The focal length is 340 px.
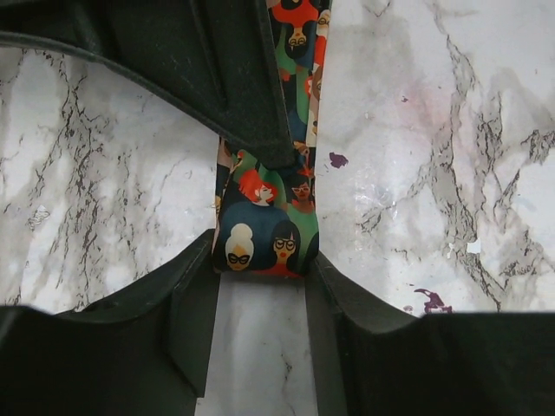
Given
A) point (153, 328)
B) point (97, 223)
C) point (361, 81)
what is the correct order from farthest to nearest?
point (361, 81) → point (97, 223) → point (153, 328)

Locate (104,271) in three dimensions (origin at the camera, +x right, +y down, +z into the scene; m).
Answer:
(-0.078, 0.026, 0.149)

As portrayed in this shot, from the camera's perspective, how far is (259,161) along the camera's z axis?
145 millimetres

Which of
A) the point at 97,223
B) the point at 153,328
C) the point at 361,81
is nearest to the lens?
the point at 153,328

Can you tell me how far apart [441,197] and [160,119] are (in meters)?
0.14

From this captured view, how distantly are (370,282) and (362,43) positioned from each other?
12.6 cm

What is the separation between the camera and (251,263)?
126 millimetres

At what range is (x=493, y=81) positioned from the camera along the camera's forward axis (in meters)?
0.18

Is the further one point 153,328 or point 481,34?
point 481,34

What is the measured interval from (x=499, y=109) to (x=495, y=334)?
18.6cm

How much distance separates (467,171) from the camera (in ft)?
0.55

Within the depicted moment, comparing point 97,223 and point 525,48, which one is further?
point 525,48

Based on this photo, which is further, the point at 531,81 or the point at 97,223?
the point at 531,81

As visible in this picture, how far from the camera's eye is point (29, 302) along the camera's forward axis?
0.14 meters

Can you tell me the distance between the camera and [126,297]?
77mm

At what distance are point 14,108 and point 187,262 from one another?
135mm

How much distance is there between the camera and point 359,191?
16.3cm

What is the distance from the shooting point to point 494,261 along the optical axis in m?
0.16

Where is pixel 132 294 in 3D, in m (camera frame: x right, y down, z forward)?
(-0.035, 0.019, 0.080)

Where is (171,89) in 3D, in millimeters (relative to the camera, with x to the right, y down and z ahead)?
(-42, -47, 131)

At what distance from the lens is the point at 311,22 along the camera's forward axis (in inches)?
6.39

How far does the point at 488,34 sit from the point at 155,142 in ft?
0.62

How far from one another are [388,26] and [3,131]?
0.20 m
